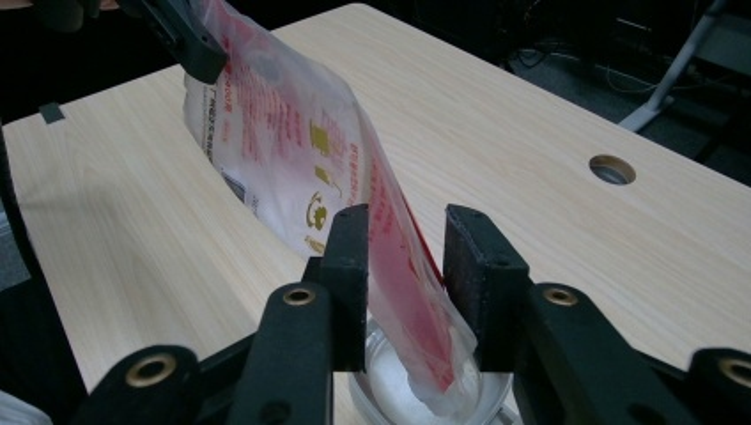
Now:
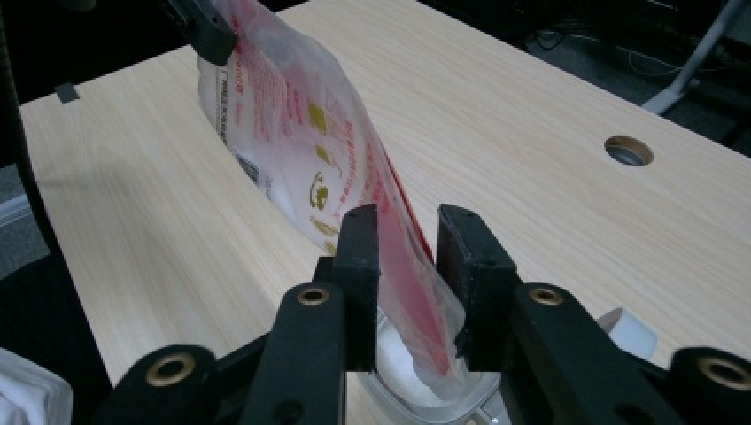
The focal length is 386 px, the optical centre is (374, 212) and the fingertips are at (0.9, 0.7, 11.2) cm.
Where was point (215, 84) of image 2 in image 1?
[202, 102]
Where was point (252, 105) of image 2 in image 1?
[241, 124]
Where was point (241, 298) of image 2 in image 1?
[232, 322]
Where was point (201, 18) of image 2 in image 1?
[190, 37]
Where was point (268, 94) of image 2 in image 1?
[261, 114]
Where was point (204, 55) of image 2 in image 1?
[192, 73]
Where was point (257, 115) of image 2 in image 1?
[246, 134]
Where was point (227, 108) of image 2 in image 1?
[214, 127]
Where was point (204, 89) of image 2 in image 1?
[191, 107]
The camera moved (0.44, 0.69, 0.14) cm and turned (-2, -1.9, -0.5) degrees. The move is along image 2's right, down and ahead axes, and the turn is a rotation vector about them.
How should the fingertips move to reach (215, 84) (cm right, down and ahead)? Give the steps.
Match in image 1: (202, 102)
Lens distortion: small
Without the rotation = (202, 102) rotated by (2, 1.9, 0.5) degrees = (216, 88)
Disparity in y = 88 − 84 = 4 px, too small to triangulate
Estimated depth ≈ 20.4 cm
Right of the camera = (x − centre x) × depth / focal length = (215 − 374) × 20.4 / 386 = -8.4 cm
Down from the camera = (y − centre y) × depth / focal length = (84 − 212) × 20.4 / 386 = -6.8 cm
From the fingertips = (right, down, depth) − fingertips = (-8.4, -6.8, 20.4) − (0.9, 0.7, 11.2) = (-9.3, -7.5, 9.2) cm
Is that point where the fingertips would close? no
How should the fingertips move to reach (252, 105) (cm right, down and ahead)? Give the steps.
Match in image 1: (241, 124)
Lens distortion: small
Without the rotation = (241, 124) rotated by (2, 1.9, 0.5) degrees = (255, 110)
Disparity in y = 110 − 105 = 5 px, too small to triangulate
Estimated depth ≈ 18.9 cm
Right of the camera = (x − centre x) × depth / focal length = (252 − 374) × 18.9 / 386 = -6.0 cm
Down from the camera = (y − centre y) × depth / focal length = (105 − 212) × 18.9 / 386 = -5.2 cm
From the fingertips = (right, down, depth) − fingertips = (-6.0, -5.2, 18.9) − (0.9, 0.7, 11.2) = (-6.9, -5.9, 7.7) cm
Is that point where the fingertips would close? no
